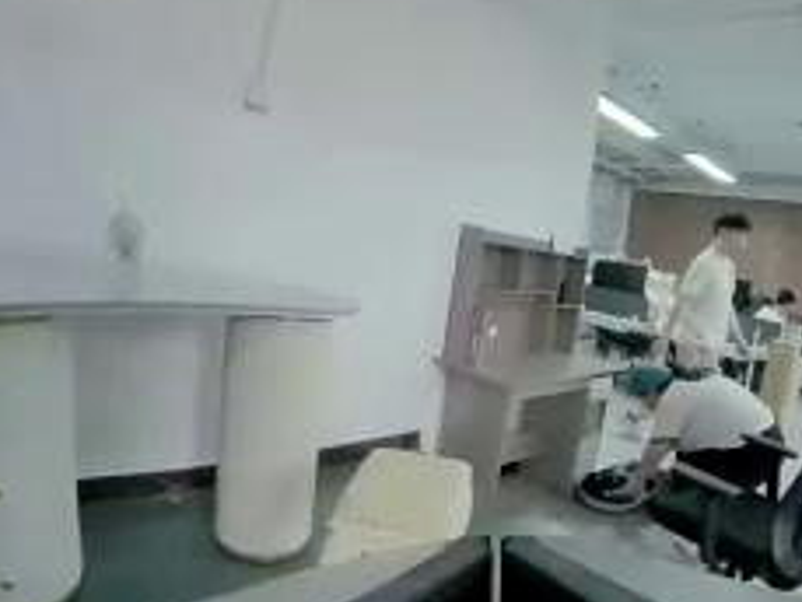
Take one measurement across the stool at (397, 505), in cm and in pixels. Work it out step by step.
Physical size: about 27.1 cm
Edge pixels: (337, 505), (471, 505)
Size in pixels = 471 - 337 = 134 px
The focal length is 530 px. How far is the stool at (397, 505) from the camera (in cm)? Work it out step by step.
Distance from the camera = focal length * physical size / size in pixels = 530 * 27.1 / 134 = 107.2 cm
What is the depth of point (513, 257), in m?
2.46
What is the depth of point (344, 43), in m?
1.72
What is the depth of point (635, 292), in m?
4.51
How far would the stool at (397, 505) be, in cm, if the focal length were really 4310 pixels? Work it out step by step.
Distance from the camera = focal length * physical size / size in pixels = 4310 * 27.1 / 134 = 871.6 cm
